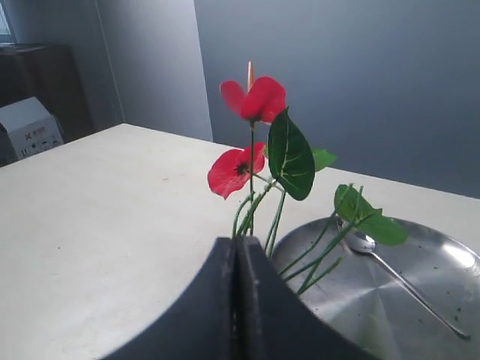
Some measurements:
(1) How much does the green leaf at (290, 157) measure along its longest side? Answer in inches.
Solution: 2.8
(2) Between the spoon at (362, 244) and the red bloom at (229, 174), what's closest to the camera?
Solution: red bloom
(3) Please tell me the depth of the plate at (362, 301) as seen from the camera. Answer in inches.
Solution: 16.2
(4) will need to grip the green leaf at (290, 157), how wide is it
Answer in inches.
Solution: 1.6
(5) Give the depth of the green leaf at (290, 157) relative to the camera. Answer in inches.
Solution: 12.8
